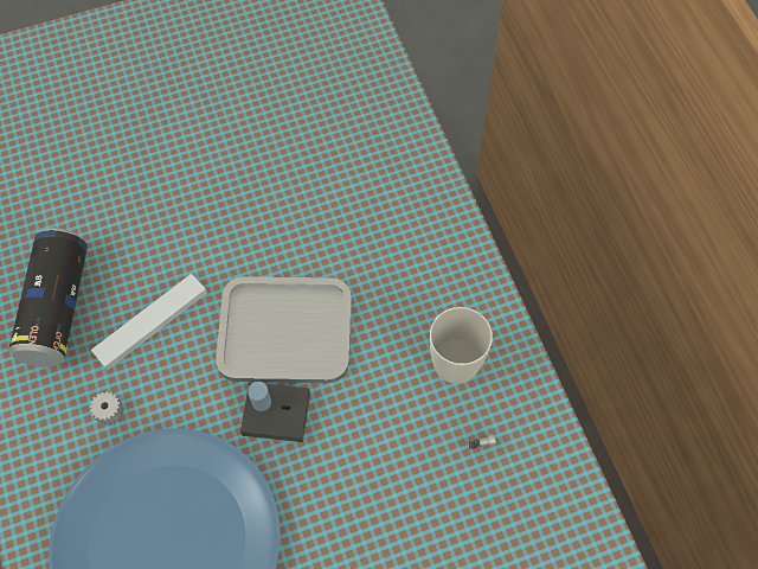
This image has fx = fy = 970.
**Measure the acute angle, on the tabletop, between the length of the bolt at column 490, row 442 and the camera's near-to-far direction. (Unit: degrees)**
77°

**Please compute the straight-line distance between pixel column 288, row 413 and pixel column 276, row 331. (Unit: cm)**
9.3 cm

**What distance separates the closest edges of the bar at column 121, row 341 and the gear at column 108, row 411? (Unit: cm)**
2.9 cm

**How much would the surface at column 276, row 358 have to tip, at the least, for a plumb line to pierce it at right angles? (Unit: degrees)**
0°

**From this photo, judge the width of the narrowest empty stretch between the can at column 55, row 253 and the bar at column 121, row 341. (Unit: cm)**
2.3 cm

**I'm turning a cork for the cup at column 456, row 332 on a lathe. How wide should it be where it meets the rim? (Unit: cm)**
5.6 cm

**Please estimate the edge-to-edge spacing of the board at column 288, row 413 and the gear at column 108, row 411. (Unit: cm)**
12.0 cm

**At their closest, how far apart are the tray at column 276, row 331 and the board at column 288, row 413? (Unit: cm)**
0.5 cm

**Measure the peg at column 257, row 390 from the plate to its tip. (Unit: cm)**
3.3 cm

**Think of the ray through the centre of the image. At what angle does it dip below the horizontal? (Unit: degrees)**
64°

